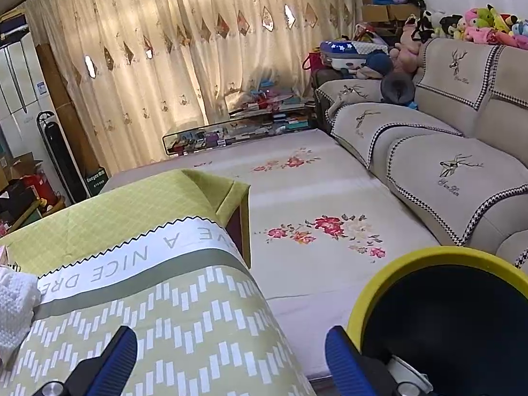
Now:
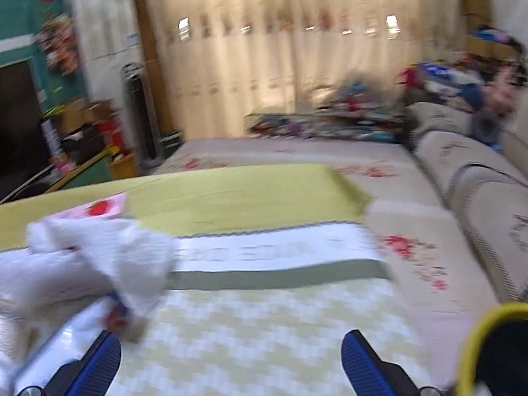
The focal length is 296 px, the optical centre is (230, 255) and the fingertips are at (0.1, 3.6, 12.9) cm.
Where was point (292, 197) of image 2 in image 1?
[139, 211]
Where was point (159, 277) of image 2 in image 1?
[22, 312]
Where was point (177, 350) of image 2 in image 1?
[35, 372]
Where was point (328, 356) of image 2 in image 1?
[147, 357]
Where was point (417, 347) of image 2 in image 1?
[249, 331]
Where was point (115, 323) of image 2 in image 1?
out of view
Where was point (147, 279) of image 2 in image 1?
[9, 315]
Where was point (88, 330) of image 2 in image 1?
out of view
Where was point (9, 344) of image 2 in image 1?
out of view
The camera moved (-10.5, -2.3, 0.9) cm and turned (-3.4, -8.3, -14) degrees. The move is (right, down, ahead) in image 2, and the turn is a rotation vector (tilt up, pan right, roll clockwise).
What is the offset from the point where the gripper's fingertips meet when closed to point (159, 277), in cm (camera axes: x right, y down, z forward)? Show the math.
Same point in image 1: (22, 312)
Lens distortion: too large to triangulate
Depth by eye ≈ 23.5 cm
Right of the camera ≈ -5.8 cm
Down from the camera ≈ 1.8 cm
From the fingertips = (right, down, depth) - fingertips = (-5.8, 1.8, 23.5) - (0.1, 3.6, 12.9) = (-5.9, -1.8, 10.6) cm
If I closed now, would that point be between the fingertips? no
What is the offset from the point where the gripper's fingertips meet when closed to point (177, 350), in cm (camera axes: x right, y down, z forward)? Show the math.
Same point in image 1: (35, 372)
Lens distortion: too large to triangulate
Depth by eye ≈ 19.7 cm
Right of the camera ≈ -3.7 cm
Down from the camera ≈ 6.7 cm
From the fingertips = (right, down, depth) - fingertips = (-3.7, 6.7, 19.7) - (0.1, 3.6, 12.9) = (-3.8, 3.1, 6.8) cm
If I closed now, would that point be between the fingertips? no
